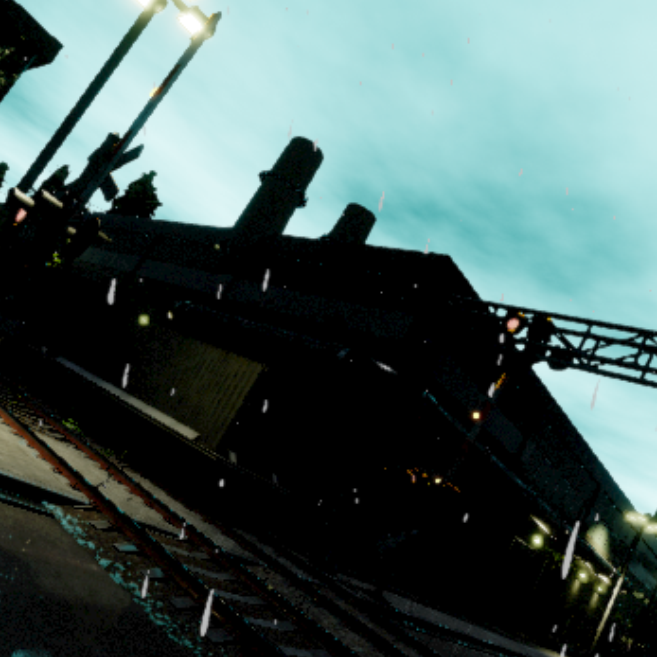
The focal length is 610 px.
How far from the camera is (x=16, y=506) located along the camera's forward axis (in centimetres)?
869

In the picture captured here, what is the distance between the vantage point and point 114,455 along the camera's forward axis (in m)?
17.7

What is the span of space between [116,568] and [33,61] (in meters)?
19.9

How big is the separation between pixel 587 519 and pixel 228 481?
25843 mm

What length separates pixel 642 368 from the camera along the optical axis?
525 inches

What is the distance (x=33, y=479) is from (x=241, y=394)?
7212 mm

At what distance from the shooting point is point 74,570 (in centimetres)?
728

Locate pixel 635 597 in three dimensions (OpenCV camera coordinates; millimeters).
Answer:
(24550, 21638, 45044)

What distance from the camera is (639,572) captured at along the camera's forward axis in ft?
146

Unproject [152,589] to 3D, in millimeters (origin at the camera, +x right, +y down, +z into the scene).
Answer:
(-2208, 3371, 7604)

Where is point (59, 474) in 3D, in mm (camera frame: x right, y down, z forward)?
(-4764, 2695, 11010)

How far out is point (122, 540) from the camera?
898 cm

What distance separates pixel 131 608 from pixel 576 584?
36342 mm

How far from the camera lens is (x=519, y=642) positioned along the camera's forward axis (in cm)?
2775

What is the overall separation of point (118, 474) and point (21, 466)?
3.91 metres

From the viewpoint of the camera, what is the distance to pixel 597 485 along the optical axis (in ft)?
114

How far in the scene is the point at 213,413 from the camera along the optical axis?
54.3 feet

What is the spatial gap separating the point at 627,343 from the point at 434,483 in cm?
636
